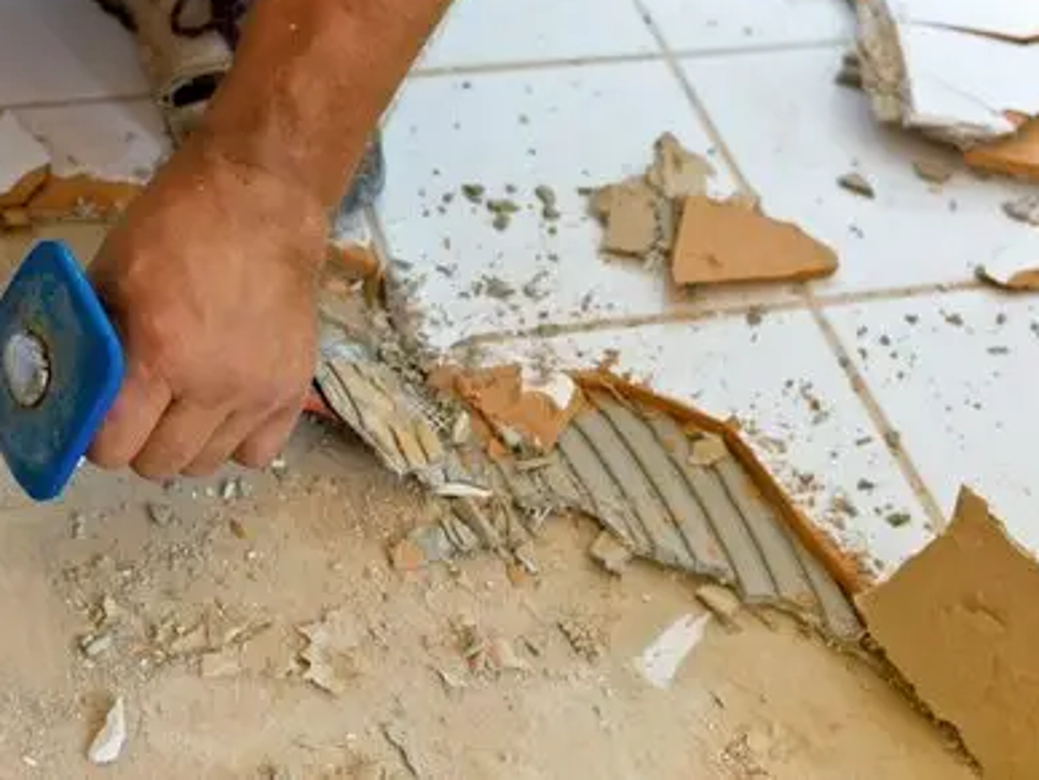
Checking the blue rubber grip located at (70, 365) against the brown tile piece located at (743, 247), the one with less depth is the blue rubber grip.
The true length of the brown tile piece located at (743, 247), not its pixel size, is 8.6 centimeters.
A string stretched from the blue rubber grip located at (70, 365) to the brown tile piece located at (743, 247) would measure 46.6 centimeters.
